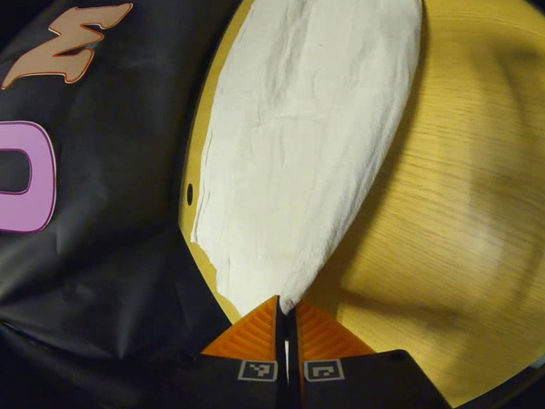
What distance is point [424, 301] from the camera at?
9.0 cm

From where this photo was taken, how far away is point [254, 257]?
22.4 cm

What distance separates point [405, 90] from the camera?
9.3 cm

